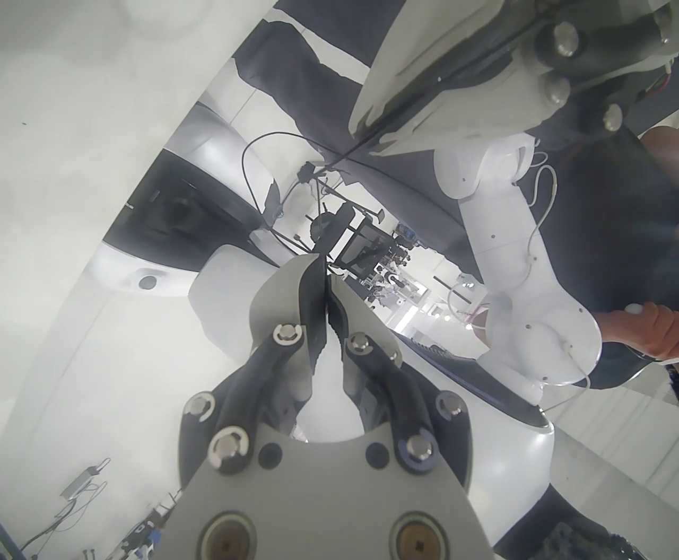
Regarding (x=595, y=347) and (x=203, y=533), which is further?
(x=595, y=347)

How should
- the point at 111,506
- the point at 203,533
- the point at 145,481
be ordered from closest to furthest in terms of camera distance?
the point at 203,533 → the point at 111,506 → the point at 145,481

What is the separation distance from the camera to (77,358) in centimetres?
110.0

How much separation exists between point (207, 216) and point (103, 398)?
143.1 cm

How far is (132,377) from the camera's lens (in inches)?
60.10

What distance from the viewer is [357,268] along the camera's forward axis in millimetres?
2289

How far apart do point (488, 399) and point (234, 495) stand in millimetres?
371

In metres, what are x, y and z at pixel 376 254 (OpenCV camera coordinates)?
(0.420, -0.228, 2.275)

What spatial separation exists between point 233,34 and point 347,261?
2.044 meters

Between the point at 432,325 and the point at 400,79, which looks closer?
the point at 400,79

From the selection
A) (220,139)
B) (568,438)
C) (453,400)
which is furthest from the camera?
(568,438)

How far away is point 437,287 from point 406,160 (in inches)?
172.62

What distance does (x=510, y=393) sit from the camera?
1.135 feet

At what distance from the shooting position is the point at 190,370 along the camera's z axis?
210.1 centimetres

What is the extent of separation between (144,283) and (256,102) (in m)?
0.871

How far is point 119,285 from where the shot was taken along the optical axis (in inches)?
26.98

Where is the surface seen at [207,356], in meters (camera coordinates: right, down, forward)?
(-1.070, 0.665, 2.184)

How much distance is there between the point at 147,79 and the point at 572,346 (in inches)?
21.55

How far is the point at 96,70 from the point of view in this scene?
6.12 inches

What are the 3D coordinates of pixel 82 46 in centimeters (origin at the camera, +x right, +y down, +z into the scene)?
(-15.9, -15.0, 14.1)

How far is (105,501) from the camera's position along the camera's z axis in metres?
2.153

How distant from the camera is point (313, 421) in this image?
14.61 inches

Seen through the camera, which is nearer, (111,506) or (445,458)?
(445,458)
